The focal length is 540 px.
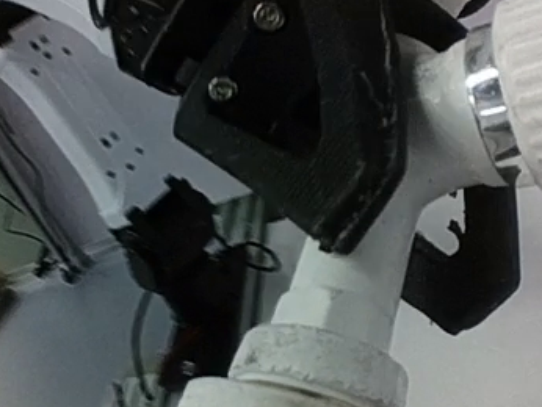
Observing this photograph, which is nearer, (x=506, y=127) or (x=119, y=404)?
(x=506, y=127)

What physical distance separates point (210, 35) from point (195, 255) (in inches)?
14.23

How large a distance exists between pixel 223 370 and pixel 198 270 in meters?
0.098

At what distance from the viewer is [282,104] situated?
0.130 meters

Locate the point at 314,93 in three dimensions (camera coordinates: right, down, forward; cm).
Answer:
(1.0, -2.6, 12.7)

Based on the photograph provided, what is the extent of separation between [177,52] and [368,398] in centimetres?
11.4

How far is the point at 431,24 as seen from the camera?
11.5 cm

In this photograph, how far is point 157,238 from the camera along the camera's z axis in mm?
455

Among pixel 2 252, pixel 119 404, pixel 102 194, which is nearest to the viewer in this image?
pixel 102 194

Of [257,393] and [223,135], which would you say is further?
[223,135]

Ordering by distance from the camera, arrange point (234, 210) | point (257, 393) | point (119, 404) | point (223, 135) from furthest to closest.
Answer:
point (234, 210) → point (119, 404) → point (223, 135) → point (257, 393)

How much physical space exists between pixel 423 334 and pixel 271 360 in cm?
40.5

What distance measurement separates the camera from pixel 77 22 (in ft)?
0.990

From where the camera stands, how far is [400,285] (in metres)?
0.085

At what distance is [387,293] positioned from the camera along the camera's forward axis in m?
0.082

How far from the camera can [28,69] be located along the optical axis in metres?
0.401

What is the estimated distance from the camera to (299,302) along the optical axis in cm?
7.7

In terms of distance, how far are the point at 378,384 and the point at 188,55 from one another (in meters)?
0.111

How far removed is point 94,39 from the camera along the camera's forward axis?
29.6cm

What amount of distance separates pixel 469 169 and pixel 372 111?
0.019m

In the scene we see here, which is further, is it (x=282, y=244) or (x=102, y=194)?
(x=282, y=244)

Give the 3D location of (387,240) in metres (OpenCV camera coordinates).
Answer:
(0.019, 0.006, 0.085)

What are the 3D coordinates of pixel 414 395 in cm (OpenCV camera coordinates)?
(11.2, 14.8, 39.1)
